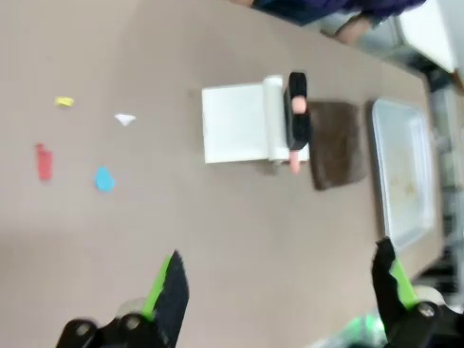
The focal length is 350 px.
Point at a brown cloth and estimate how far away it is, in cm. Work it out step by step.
Location: (336, 153)
Opposite edges: (329, 100), (340, 186)
Size in pixels = √((340 - 329)² + (186 - 100)²) = 87 px
Real size ≈ 16.2 cm
Distance = focal length × real size / size in pixels = 350 × 16.2 / 87 = 65.2 cm
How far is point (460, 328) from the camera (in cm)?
7.8
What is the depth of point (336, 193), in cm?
62.9
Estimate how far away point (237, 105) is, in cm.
45.4
